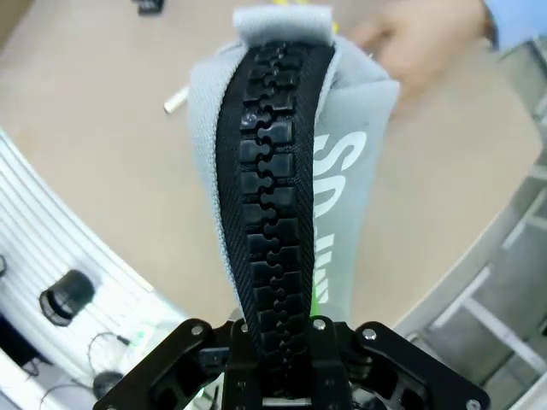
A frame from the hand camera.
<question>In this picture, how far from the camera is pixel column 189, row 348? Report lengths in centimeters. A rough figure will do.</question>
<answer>approx. 10 cm</answer>
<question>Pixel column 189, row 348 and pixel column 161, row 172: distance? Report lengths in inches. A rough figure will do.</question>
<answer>approx. 12 in</answer>
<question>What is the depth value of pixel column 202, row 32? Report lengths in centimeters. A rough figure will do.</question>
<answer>approx. 33 cm</answer>
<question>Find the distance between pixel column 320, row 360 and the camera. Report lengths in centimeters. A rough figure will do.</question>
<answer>approx. 9 cm</answer>
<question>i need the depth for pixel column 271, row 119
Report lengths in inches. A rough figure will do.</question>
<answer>approx. 3 in</answer>
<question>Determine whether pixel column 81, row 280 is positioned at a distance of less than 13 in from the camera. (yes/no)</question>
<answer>no</answer>
